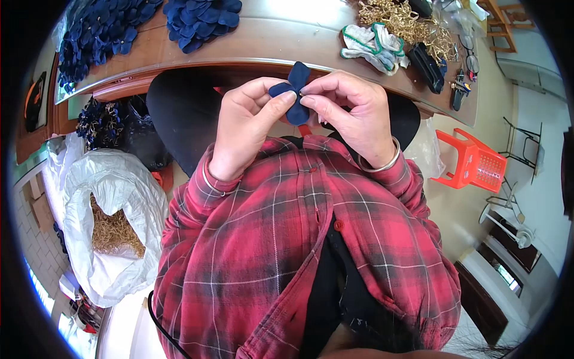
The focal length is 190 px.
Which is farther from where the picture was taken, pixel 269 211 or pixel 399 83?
pixel 399 83

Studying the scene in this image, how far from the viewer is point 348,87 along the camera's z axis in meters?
0.161

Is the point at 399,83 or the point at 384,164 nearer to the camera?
the point at 384,164

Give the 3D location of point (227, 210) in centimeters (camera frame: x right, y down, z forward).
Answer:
(-8.4, 4.6, 21.6)

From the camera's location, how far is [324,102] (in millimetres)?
185

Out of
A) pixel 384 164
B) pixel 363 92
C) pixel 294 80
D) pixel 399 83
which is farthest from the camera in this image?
pixel 399 83

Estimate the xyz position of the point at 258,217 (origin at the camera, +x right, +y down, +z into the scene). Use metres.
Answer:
(-0.035, 0.042, 0.172)

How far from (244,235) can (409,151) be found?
0.755 metres

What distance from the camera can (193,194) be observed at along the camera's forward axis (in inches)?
8.92

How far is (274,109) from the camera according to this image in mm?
183

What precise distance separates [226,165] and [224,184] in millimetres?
32

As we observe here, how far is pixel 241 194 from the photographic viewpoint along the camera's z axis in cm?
24.3

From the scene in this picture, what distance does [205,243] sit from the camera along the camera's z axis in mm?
170

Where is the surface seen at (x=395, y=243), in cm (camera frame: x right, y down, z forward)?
(10.0, 6.9, 15.5)

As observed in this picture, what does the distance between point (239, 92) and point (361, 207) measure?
0.574 feet

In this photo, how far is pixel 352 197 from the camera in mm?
189

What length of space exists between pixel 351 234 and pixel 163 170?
0.778 meters

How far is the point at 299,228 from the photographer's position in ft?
0.521

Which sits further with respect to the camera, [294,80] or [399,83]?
[399,83]

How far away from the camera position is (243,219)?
0.590 ft

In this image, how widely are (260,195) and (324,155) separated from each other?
13.3 centimetres

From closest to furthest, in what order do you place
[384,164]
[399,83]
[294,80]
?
1. [294,80]
2. [384,164]
3. [399,83]

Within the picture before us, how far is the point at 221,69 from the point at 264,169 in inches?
10.24
